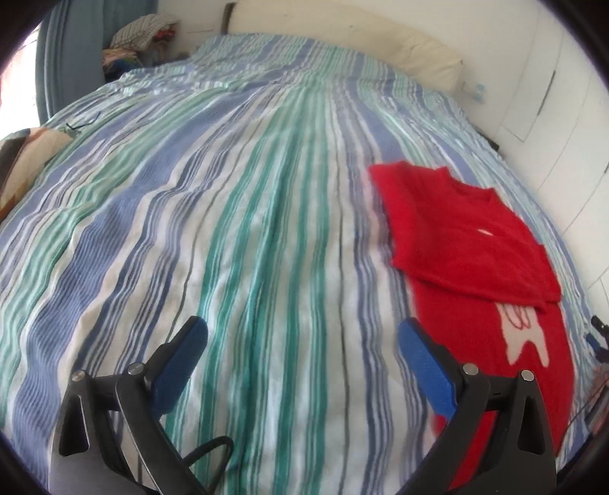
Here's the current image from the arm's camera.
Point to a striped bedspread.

[247, 228]

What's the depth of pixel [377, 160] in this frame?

Estimated at 312 mm.

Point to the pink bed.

I can't find the pink bed in this picture.

